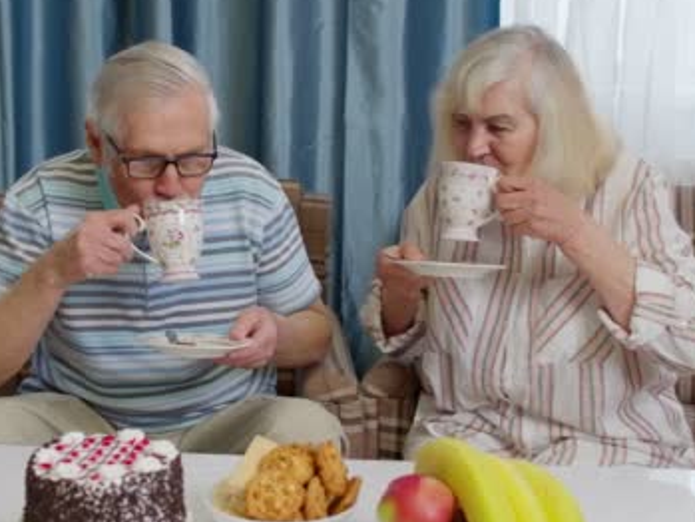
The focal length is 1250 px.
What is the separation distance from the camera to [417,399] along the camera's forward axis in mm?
2141

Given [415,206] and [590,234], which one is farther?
[415,206]

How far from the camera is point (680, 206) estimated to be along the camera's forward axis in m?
2.46

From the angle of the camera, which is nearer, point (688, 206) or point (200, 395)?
point (200, 395)

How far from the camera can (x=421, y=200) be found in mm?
2087

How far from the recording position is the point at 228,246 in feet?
6.62

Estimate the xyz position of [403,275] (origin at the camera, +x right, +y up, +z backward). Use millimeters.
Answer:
(86, -23, -1951)

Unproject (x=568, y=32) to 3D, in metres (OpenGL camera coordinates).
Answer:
(0.47, 0.48, -2.68)

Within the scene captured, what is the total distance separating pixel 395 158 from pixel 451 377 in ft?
2.62

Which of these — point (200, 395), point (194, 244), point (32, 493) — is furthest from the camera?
point (200, 395)

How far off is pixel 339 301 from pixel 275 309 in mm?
696

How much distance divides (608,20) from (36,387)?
1415mm

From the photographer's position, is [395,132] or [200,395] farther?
[395,132]

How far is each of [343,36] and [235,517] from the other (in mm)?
1566

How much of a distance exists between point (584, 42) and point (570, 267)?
92 cm

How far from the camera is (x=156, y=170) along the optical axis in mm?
1846

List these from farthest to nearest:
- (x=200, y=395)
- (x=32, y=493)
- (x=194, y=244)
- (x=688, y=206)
(x=688, y=206), (x=200, y=395), (x=194, y=244), (x=32, y=493)

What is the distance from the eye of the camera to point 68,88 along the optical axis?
2719mm

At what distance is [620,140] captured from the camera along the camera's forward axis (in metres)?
2.00

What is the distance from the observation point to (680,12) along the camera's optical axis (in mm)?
2678

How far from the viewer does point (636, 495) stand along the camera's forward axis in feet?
4.94

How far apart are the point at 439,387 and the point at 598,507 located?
56 cm

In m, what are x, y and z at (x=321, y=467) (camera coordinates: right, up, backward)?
(-0.03, -0.22, -1.33)
